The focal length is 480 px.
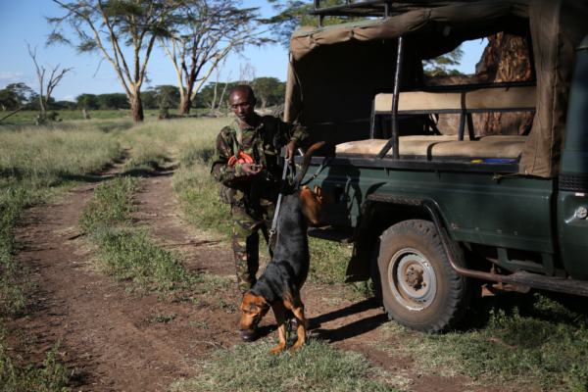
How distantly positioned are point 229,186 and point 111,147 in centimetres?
1557

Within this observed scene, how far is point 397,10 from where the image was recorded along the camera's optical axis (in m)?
5.30

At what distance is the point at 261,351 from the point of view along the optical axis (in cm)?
348

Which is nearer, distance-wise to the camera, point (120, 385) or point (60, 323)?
point (120, 385)

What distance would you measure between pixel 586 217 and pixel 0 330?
4.23 m

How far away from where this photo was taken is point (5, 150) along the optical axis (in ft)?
46.5

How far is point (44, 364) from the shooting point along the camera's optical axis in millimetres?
3117

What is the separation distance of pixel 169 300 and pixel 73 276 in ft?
4.91

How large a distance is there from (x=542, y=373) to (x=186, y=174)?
947 cm

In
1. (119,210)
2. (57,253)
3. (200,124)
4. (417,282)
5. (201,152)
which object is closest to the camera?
(417,282)

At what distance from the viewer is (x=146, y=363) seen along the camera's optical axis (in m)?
3.44

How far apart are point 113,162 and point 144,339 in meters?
13.4

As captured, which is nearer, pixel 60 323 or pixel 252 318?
pixel 252 318

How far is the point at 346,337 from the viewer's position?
3.82 metres

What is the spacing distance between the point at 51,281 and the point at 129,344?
2075 mm

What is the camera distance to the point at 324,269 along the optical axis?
18.0 ft

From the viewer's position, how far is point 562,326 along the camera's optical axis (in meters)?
3.55

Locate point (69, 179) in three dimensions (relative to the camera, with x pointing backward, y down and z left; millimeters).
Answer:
(-12297, -412, 5725)

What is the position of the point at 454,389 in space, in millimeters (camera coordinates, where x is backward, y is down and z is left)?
(-2977, 1192, -987)

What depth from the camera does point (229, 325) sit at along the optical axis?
411 centimetres

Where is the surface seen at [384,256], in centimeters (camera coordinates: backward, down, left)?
(-398, 50, -75)

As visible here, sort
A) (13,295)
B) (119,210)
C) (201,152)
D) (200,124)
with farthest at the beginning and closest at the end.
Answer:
(200,124)
(201,152)
(119,210)
(13,295)

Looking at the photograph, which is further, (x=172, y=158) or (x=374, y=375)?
(x=172, y=158)
